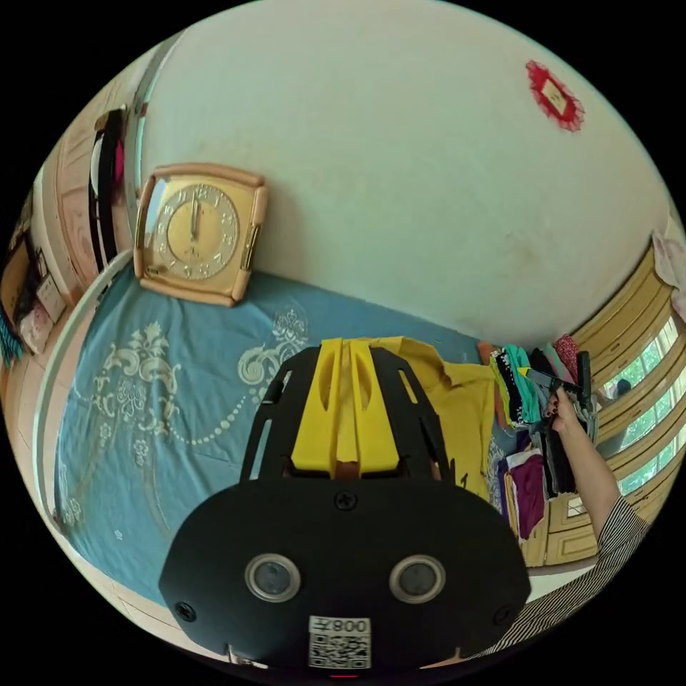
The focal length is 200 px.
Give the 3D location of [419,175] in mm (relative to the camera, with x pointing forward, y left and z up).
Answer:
(493, -239, 572)

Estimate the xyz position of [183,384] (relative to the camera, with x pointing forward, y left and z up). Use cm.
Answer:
(46.9, 48.2, -10.7)

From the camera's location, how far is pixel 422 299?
985 millimetres

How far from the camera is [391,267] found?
0.82 m

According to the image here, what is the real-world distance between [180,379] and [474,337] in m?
1.63

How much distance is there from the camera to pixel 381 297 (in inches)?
38.23

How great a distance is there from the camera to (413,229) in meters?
0.67

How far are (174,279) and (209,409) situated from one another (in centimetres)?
51.5

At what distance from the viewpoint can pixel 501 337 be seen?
1.28 m

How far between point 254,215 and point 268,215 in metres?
0.12

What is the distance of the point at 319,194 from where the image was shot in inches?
21.91

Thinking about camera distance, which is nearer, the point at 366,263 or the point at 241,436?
the point at 241,436

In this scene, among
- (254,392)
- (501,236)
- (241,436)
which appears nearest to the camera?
(241,436)

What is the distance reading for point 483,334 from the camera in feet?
4.10

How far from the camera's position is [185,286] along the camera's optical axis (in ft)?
1.92

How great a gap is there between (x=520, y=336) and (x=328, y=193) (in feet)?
5.59

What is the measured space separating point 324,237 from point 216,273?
0.43m

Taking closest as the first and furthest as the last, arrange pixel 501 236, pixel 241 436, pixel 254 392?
pixel 241 436, pixel 254 392, pixel 501 236

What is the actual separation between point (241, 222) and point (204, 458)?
71.5cm

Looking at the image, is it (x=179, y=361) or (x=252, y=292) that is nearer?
(x=179, y=361)

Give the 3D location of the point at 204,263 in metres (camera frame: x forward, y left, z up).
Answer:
(0.576, 0.514, 0.305)

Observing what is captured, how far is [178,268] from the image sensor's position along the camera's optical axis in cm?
55.3

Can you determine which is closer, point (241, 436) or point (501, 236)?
point (241, 436)
